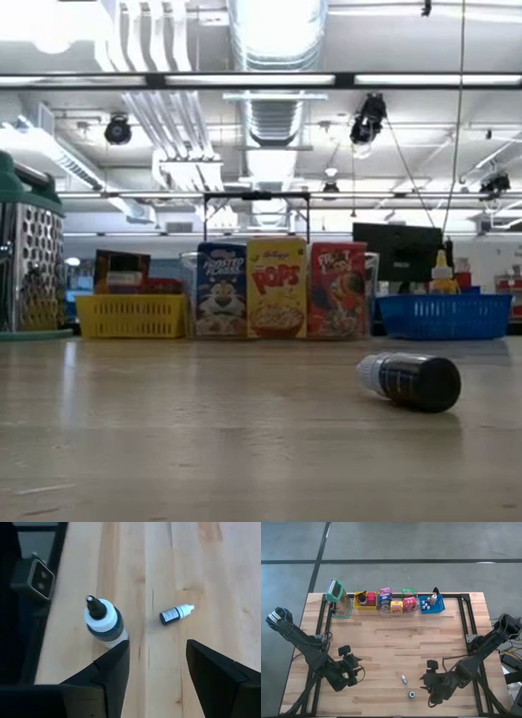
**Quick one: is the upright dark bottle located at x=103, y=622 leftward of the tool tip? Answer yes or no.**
Yes

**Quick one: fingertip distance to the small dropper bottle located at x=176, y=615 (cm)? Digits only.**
13.2

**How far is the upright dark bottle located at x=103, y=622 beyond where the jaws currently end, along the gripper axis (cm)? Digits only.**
4.5

